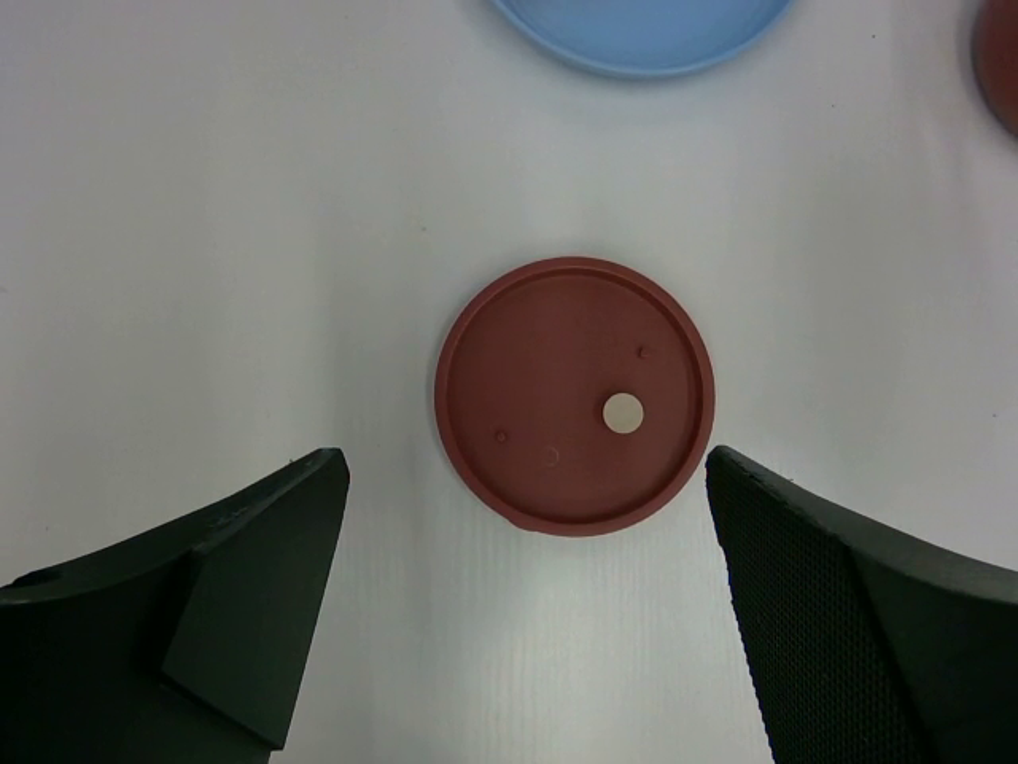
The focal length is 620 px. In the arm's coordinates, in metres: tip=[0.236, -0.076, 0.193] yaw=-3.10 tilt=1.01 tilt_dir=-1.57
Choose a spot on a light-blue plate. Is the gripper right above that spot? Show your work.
Light-blue plate: pixel (621, 38)
Where the gripper would land: (508, 467)
Offset right in the picture ~ 0.064 m
Offset up in the picture ~ 0.239 m
Picture right, in the arm's axes = (cos(yaw), sin(yaw)) = (cos(-3.10), sin(-3.10)) = (-0.999, -0.042)
Picture up, in the arm's axes = (-sin(yaw), cos(yaw)) = (0.042, -0.999)
Move = offset right * picture right + offset up * picture up = 0.064 * (-0.999, -0.042) + 0.239 * (0.042, -0.999) = (-0.054, -0.241) m
New position = tip + move = (0.236, -0.076) + (-0.054, -0.241) = (0.182, -0.317) m
Length of the move = sqrt((-0.054)**2 + (-0.241)**2) = 0.247 m
Lined up (within 0.02 m)? 0.247 >= 0.02, so no
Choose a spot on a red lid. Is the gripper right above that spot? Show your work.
Red lid: pixel (575, 382)
Where the gripper would land: (508, 467)
Offset right in the picture ~ 0.035 m
Offset up in the picture ~ 0.044 m
Picture right, in the arm's axes = (cos(yaw), sin(yaw)) = (cos(-3.10), sin(-3.10)) = (-0.999, -0.042)
Picture up, in the arm's axes = (-sin(yaw), cos(yaw)) = (0.042, -0.999)
Move = offset right * picture right + offset up * picture up = 0.035 * (-0.999, -0.042) + 0.044 * (0.042, -0.999) = (-0.033, -0.045) m
New position = tip + move = (0.236, -0.076) + (-0.033, -0.045) = (0.203, -0.121) m
Length of the move = sqrt((-0.033)**2 + (-0.045)**2) = 0.056 m
Lined up (within 0.02 m)? 0.056 >= 0.02, so no
